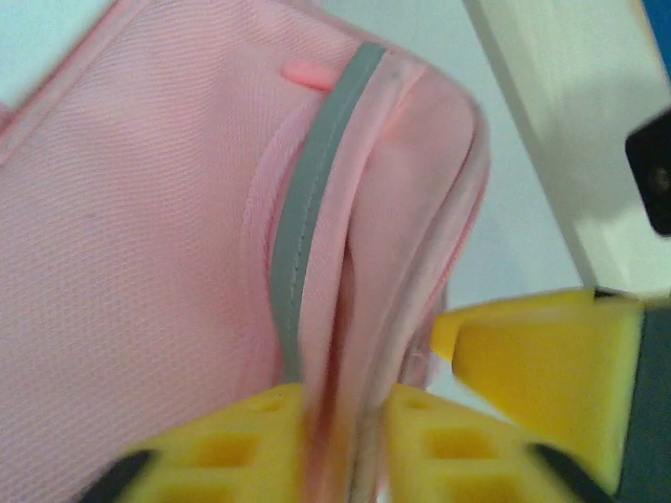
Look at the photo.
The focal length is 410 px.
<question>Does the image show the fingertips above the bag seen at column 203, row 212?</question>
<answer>No.</answer>
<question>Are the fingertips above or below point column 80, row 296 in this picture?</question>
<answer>In the picture, the fingertips are below point column 80, row 296.</answer>
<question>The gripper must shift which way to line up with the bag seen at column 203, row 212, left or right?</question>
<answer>Left, that's it.</answer>
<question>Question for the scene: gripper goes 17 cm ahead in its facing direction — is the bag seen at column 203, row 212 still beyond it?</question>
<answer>No</answer>
